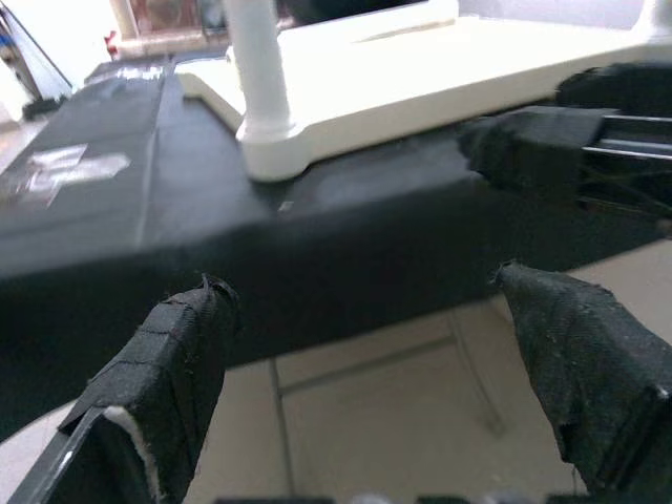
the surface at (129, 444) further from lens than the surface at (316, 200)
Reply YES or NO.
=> NO
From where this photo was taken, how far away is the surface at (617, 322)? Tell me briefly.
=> Close to 7.1 centimeters.
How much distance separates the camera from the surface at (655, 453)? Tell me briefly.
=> 6.1 centimeters from the camera.
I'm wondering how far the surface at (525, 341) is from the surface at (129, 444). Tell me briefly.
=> Roughly 7.9 centimeters.
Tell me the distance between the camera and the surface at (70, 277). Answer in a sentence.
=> I'd estimate 26.8 centimeters.
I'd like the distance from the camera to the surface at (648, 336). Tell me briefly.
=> Looks like 6.7 centimeters.
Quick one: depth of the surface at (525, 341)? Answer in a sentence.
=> I'd estimate 9.5 centimeters.
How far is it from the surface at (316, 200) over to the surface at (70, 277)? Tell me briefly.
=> approx 16.6 centimeters
